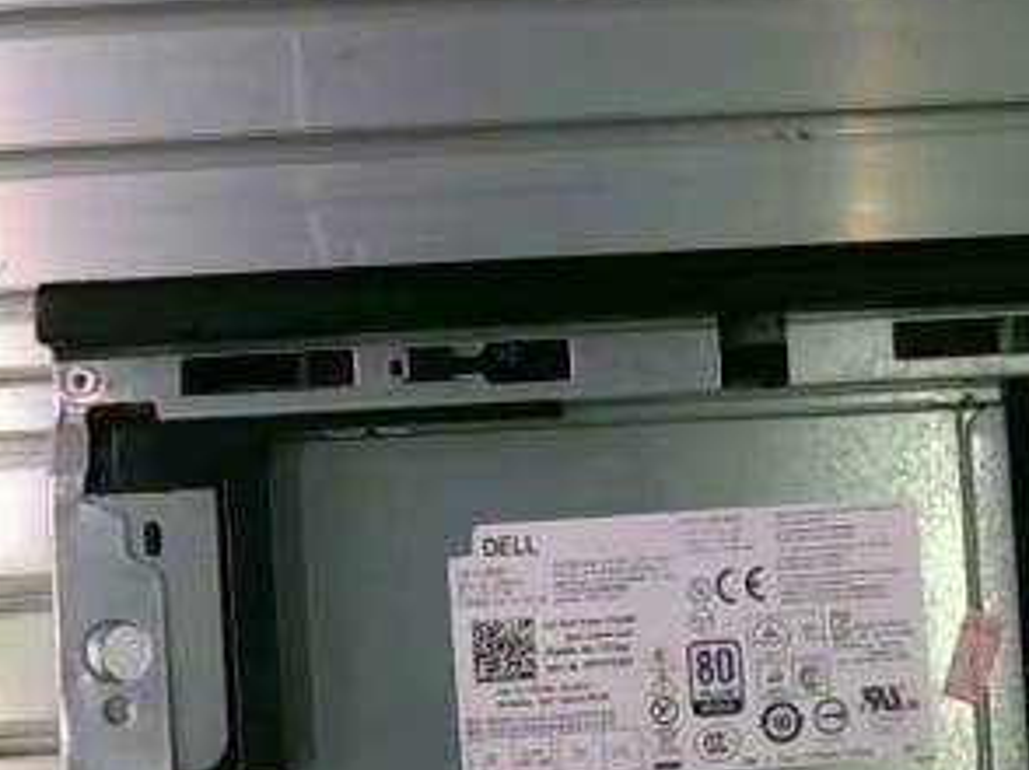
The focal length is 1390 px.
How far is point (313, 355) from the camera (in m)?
0.216
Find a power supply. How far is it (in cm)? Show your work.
Pixel: (635, 656)
Opposite edges: (280, 670), (1007, 620)
Size in pixels = √((1007 - 280)² + (670 - 620)²) = 729 px
Real size ≈ 11.9 cm
Depth = focal length · real size / size in pixels = 1390 · 11.9 / 729 = 22.7 cm
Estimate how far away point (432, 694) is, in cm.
22.3
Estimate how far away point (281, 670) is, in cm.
22.2
